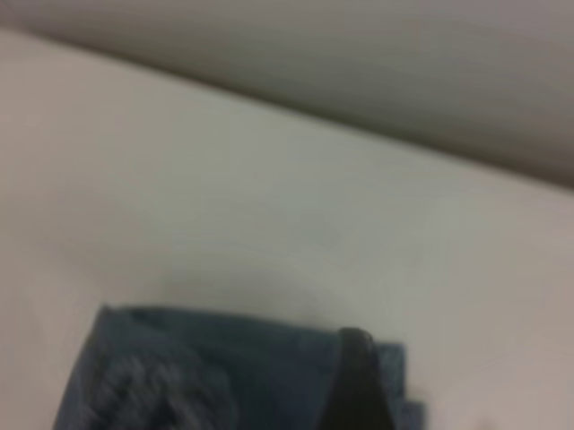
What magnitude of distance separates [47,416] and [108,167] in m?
0.247

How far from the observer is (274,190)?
50.4 centimetres

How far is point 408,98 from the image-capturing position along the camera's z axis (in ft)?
1.730

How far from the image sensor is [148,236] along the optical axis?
522mm

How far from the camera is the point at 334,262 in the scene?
454 millimetres

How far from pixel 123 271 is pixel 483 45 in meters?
0.369

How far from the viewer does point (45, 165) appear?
60.7 cm

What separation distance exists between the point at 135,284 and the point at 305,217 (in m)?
0.169

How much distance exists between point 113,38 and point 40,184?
0.788 ft

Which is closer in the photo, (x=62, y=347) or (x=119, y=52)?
(x=62, y=347)

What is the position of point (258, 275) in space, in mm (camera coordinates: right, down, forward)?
(-20, 48, 471)

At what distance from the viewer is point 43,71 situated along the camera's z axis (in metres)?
0.681

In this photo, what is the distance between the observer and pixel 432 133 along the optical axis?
55.5 centimetres

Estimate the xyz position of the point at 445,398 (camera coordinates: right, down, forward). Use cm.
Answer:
(11.4, 12.5, 38.5)

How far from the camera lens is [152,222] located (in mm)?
528

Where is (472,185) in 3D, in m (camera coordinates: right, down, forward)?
(0.155, -0.028, 0.448)

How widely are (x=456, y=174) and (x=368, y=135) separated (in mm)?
91

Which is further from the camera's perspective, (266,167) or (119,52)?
(119,52)

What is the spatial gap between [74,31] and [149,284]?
17.46 inches

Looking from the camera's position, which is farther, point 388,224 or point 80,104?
point 80,104

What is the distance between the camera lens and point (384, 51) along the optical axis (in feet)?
1.611
